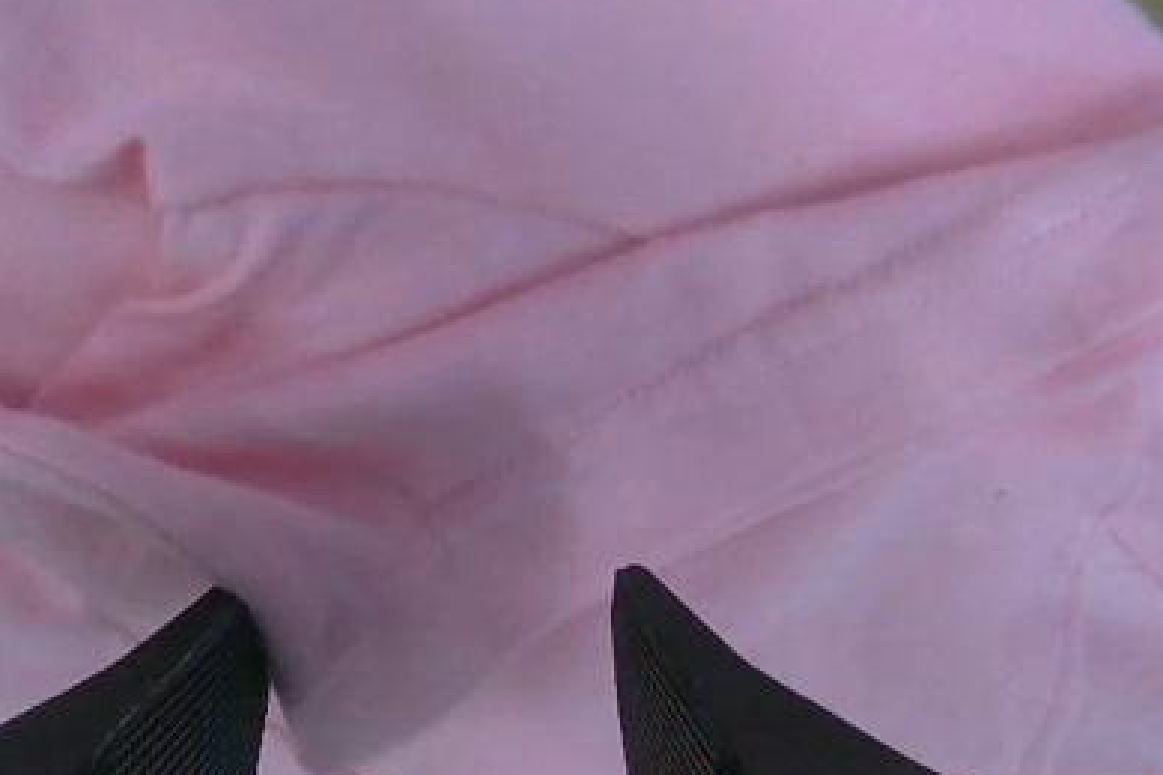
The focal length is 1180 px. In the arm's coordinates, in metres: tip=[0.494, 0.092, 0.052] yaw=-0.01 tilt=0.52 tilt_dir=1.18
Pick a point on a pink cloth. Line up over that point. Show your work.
Pink cloth: at (386, 177)
Going straight down, the gripper lands at: (420, 540)
Error right in the image: about 0.000 m
Error up in the image: about 0.048 m
Image right, in the arm's axes = (cos(yaw), sin(yaw)) = (cos(-0.01), sin(-0.01)) = (1.000, -0.010)
Image up, in the arm's axes = (-sin(yaw), cos(yaw)) = (0.010, 1.000)
Move = error right * image right + error up * image up = 0.000 * (1.000, -0.010) + 0.048 * (0.010, 1.000) = (0.000, 0.048) m
New position = tip + move = (0.494, 0.092) + (0.000, 0.048) = (0.494, 0.140) m
Distance to move = sqrt(0.000^2 + 0.048^2) = 0.048 m
Lined up already (within 0.02 m)? 0.048 >= 0.02, so no
